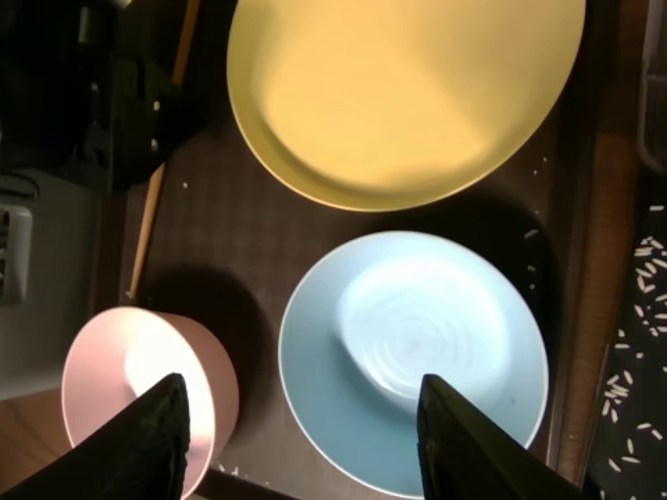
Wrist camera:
- point <270, 400> vs point <627, 360> nearer: Point <627, 360>
- line length point <617, 336> to point <270, 400>: 19 centimeters
- nearest to cam (point <617, 336>|point <232, 406>): Point <617, 336>
- straight-line distance point <232, 406> to point <627, 360>: 21 centimeters
- point <179, 285> z-depth: 30 centimeters
- point <420, 71> observed depth: 25 centimeters
- point <339, 171> distance from viewpoint: 26 centimeters
